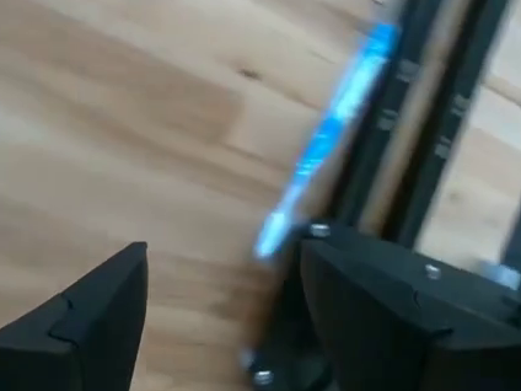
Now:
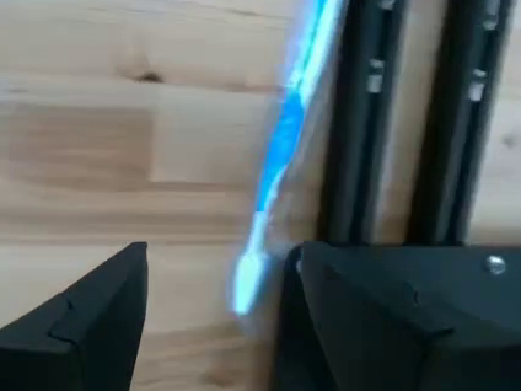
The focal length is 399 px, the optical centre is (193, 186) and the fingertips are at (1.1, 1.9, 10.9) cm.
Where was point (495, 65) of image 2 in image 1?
[455, 139]
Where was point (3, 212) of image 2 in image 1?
[123, 129]
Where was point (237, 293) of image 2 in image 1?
[260, 243]
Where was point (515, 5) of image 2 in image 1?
[473, 106]
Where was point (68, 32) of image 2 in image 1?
[208, 28]
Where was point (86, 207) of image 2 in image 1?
[177, 145]
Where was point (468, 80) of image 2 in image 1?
[438, 142]
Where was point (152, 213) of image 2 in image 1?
[218, 164]
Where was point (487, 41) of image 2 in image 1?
[454, 122]
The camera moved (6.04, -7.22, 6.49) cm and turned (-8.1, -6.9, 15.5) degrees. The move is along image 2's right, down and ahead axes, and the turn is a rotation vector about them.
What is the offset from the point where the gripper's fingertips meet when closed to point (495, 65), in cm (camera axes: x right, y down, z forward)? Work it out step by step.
Match in image 1: (455, 139)
Lens distortion: small
With the camera's turn undone = (455, 139) rotated by (8.1, 6.9, -15.5) degrees = (509, -12)
Shift in y = -12 − 65 = -77 px
Pixels from centre = -12 − 186 = -198 px
Depth = (focal length × move down − pixels from centre × move ahead) / shift = (399 × (-7.22) − (-198) × 6.49) / (-77) = (-2880.78 − (-1285.02)) / (-77) = -1595.76 / (-77) = 20.7 cm
Right of the camera ≈ 16.0 cm
Down from the camera ≈ -6.3 cm
From the fingertips = (right, down, depth) − fingertips = (16.0, -6.3, 20.7) − (1.1, 1.9, 10.9) = (14.9, -8.2, 9.8) cm
Is that point where the fingertips would close? no
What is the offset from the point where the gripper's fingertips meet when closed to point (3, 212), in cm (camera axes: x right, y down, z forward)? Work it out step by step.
Match in image 1: (123, 129)
Lens distortion: small
With the camera's turn undone = (123, 129) rotated by (8.1, 6.9, -15.5) degrees = (150, 87)
Shift in x = 150 − 3 = 147 px
Pixels from centre = 150 − 193 = -43 px
Depth = (focal length × move right − pixels from centre × move ahead) / shift = (399 × 6.04 − (-43) × 6.49) / 147 = (2409.96 − (-279.07)) / 147 = 2689.03 / 147 = 18.3 cm
Right of the camera = (x − centre x) × depth / focal length = (3 − 193) × 18.3 / 399 = -8.7 cm
Down from the camera = (y − centre y) × depth / focal length = (212 − 186) × 18.3 / 399 = 1.2 cm
From the fingertips = (right, down, depth) − fingertips = (-8.7, 1.2, 18.3) − (1.1, 1.9, 10.9) = (-9.8, -0.7, 7.4) cm
Is that point where the fingertips would close? no
